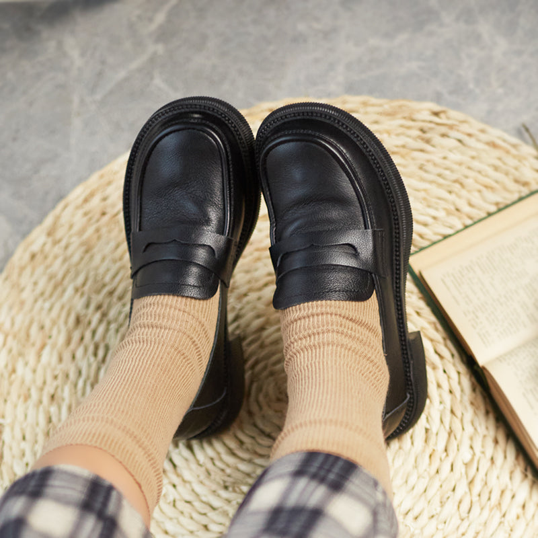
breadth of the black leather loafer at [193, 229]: 9.4 centimeters
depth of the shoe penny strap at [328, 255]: 54.0 centimeters
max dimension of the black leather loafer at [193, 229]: 24.2 centimeters
